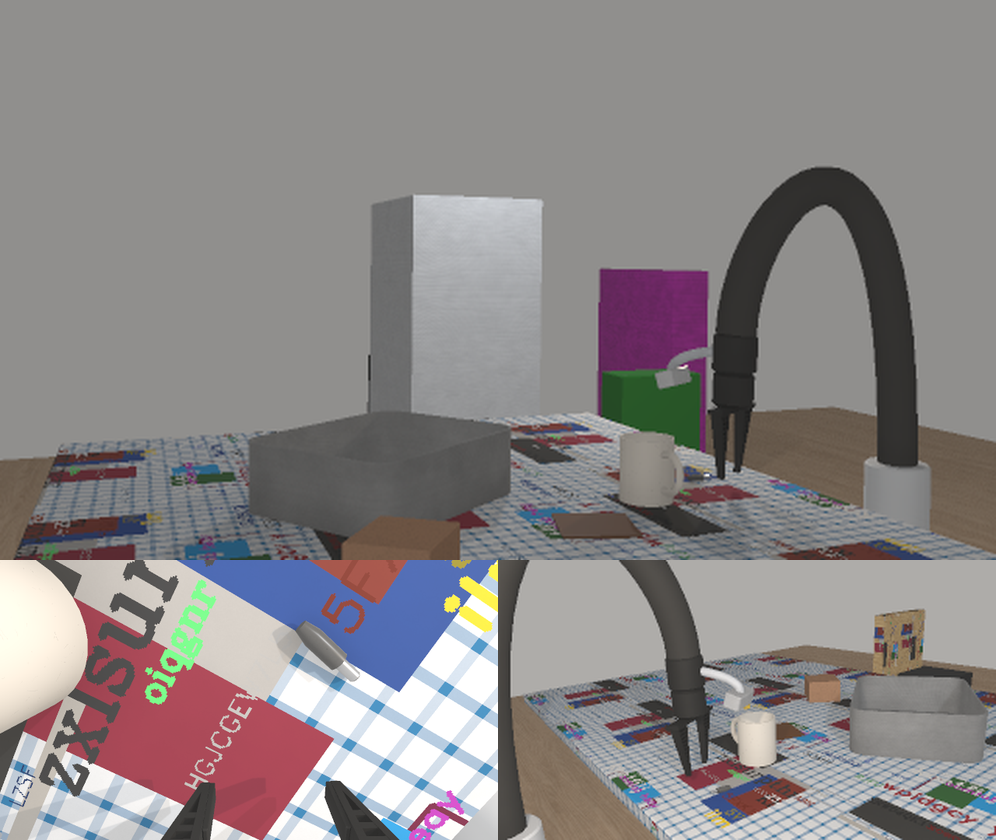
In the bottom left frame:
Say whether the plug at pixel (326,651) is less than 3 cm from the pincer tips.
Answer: no
